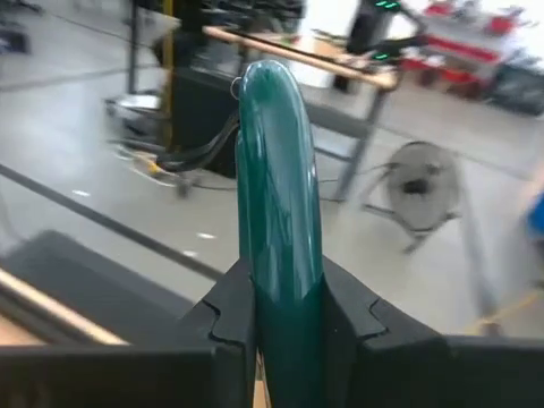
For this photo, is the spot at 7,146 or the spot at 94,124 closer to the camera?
The spot at 7,146.
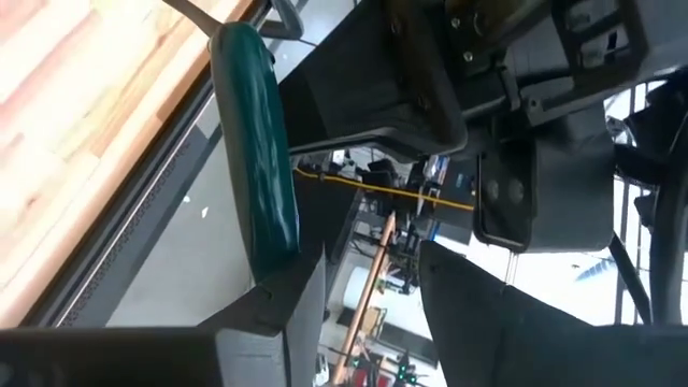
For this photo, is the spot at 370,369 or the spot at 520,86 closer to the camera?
The spot at 520,86.
